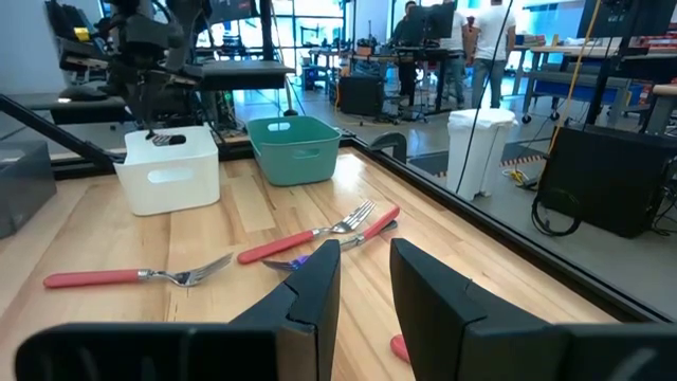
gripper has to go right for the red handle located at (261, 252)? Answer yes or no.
No.
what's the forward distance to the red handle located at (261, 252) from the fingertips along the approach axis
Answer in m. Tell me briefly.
Something like 0.254 metres.
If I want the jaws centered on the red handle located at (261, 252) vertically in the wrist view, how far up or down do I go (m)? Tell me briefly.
That's 0.150 metres down, gripper frame.
